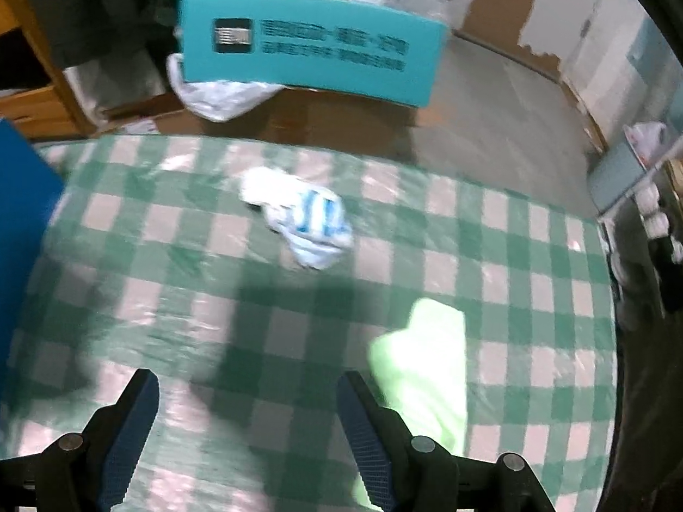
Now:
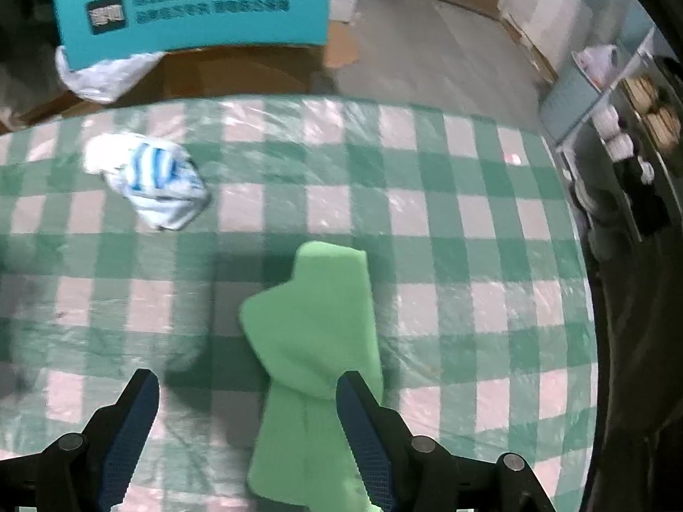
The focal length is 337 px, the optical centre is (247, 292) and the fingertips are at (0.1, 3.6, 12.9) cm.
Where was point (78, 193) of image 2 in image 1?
[220, 215]
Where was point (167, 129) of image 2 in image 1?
[314, 174]
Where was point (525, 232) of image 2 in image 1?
[575, 309]
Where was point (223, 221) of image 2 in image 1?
[358, 269]
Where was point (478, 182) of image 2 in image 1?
[547, 263]
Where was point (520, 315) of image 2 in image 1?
[563, 376]
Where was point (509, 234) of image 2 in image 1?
[563, 310]
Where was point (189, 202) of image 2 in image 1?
[342, 251]
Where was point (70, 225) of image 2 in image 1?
[210, 244]
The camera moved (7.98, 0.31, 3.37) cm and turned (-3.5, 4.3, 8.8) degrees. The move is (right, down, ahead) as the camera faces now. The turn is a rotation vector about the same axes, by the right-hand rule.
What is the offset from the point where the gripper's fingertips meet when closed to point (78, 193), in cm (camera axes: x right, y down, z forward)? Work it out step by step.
Match in image 1: (220, 215)
Lens distortion: too large to triangulate
Estimated depth ≈ 23.3 cm
Right of the camera ≈ -13.3 cm
Down from the camera ≈ -7.8 cm
From the fingertips = (right, down, depth) - fingertips = (-13.3, -7.8, 23.3) - (0.1, 3.6, 12.9) = (-13.4, -11.4, 10.4) cm
Between the fingers? no
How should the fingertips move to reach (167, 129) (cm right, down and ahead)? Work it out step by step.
Match in image 1: (314, 174)
Lens distortion: too large to triangulate
Estimated depth ≈ 22.9 cm
Right of the camera ≈ -6.1 cm
Down from the camera ≈ -12.4 cm
From the fingertips = (right, down, depth) - fingertips = (-6.1, -12.4, 22.9) - (0.1, 3.6, 12.9) = (-6.2, -16.0, 10.0) cm
Between the fingers? no
